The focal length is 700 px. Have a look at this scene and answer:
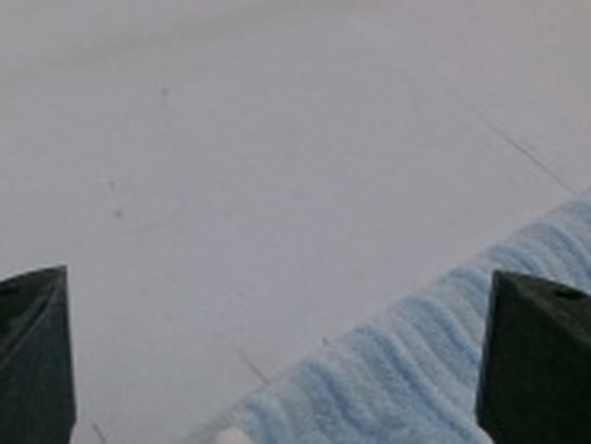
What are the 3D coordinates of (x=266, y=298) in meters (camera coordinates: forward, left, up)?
(0.193, 0.008, -0.021)

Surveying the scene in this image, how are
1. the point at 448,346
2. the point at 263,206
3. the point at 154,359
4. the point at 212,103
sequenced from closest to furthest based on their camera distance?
the point at 154,359 < the point at 448,346 < the point at 263,206 < the point at 212,103

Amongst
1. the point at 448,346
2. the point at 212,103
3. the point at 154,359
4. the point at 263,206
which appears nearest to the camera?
the point at 154,359

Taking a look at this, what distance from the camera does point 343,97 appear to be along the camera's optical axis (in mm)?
269

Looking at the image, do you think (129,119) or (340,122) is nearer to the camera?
(129,119)

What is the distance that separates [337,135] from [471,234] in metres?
0.058

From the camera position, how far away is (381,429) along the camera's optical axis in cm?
17.2

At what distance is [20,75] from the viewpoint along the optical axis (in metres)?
0.236

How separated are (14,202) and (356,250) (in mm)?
102

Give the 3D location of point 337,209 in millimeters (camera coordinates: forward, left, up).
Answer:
(225, -12, 4)

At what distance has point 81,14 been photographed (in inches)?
10.59

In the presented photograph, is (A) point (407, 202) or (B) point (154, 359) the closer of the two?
(B) point (154, 359)

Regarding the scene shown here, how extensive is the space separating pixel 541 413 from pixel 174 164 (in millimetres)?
152

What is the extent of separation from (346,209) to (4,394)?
0.164m

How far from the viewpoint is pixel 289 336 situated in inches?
7.32

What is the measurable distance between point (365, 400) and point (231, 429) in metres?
0.037

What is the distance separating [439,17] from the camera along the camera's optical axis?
0.329 m

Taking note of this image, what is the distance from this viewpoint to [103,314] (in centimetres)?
17.6

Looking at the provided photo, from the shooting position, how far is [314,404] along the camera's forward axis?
0.563ft

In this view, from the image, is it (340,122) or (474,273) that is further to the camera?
(340,122)

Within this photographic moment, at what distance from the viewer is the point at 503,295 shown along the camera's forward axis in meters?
0.113

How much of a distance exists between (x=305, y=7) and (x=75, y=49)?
10.5cm

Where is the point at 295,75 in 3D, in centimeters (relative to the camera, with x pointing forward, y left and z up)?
(27.2, 0.1, 5.6)
